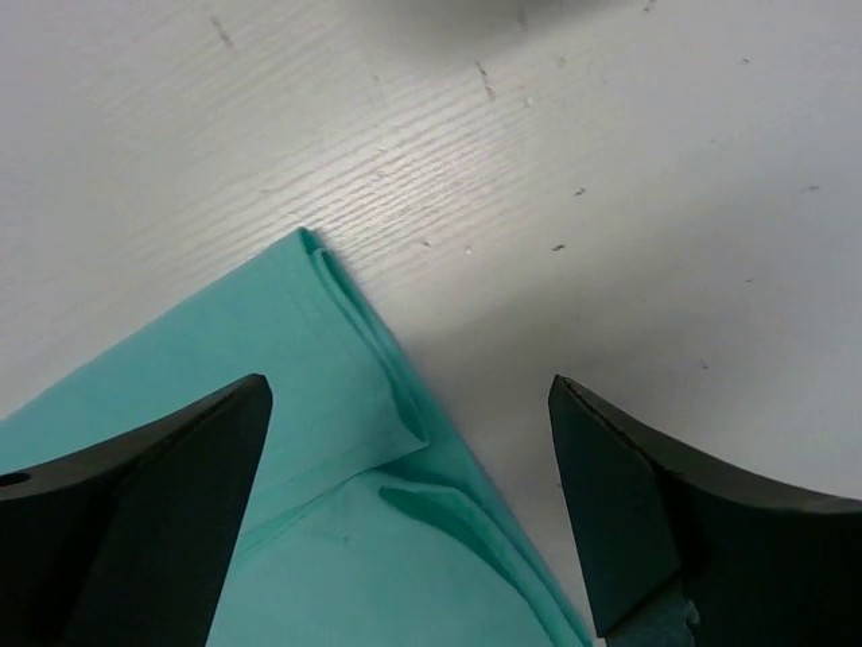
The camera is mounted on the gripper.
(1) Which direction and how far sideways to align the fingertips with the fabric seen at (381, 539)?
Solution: left 1.5 cm
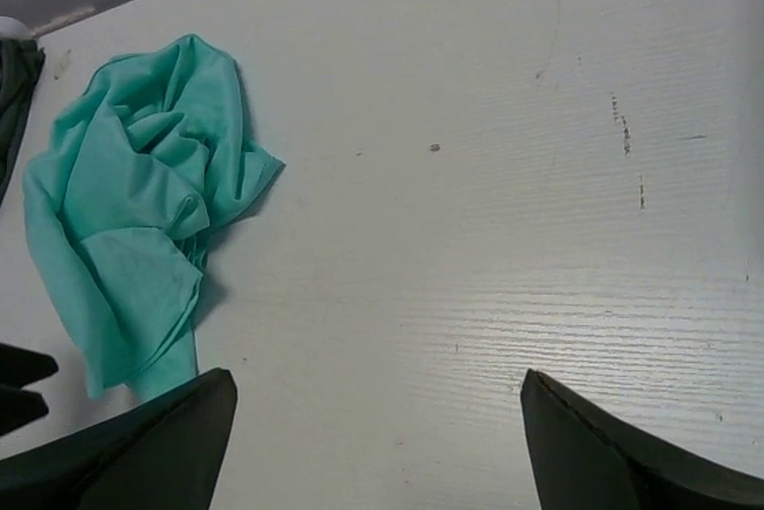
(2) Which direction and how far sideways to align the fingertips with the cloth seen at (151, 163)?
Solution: left 16.2 cm
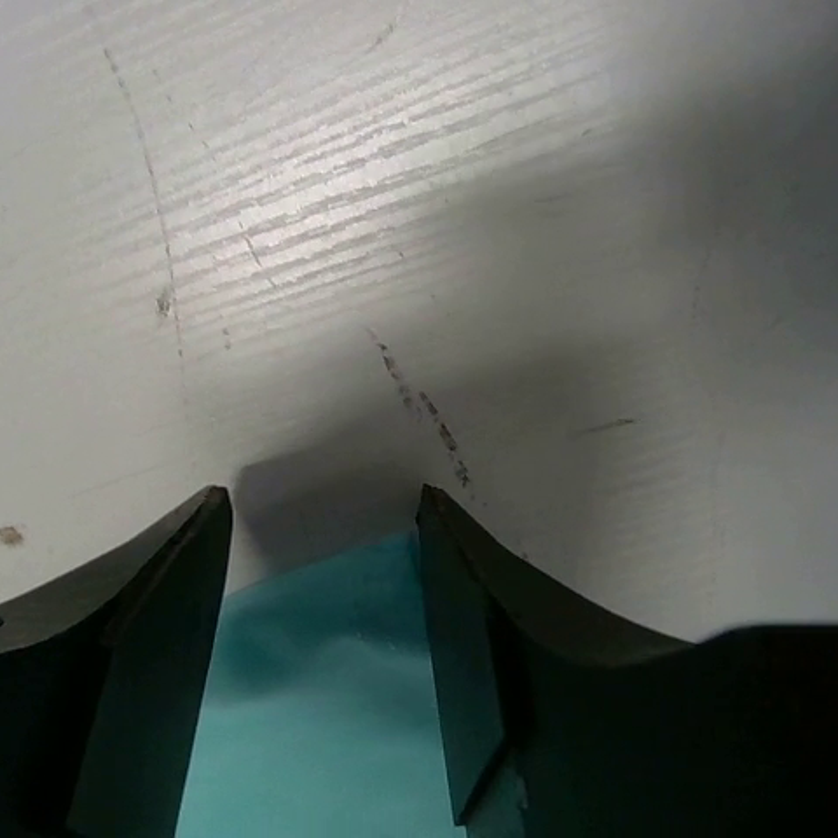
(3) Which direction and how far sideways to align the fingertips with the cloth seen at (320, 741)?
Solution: left 0.2 cm
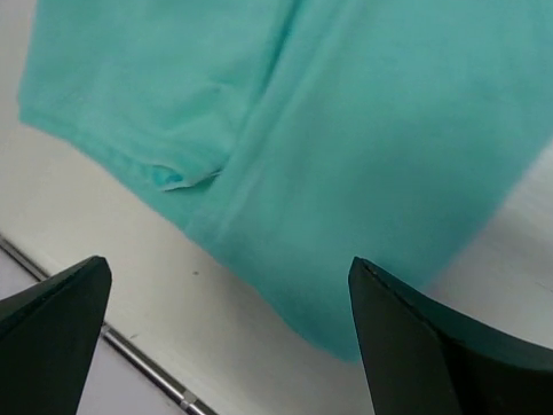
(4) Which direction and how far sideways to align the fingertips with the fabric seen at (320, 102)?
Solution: right 3.5 cm
